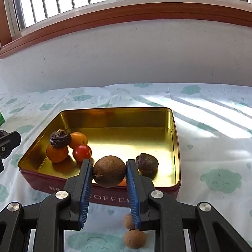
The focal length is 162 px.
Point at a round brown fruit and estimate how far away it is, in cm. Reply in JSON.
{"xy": [109, 171], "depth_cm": 11.0}
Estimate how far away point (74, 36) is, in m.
0.616
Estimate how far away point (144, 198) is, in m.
0.075
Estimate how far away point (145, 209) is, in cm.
7.1
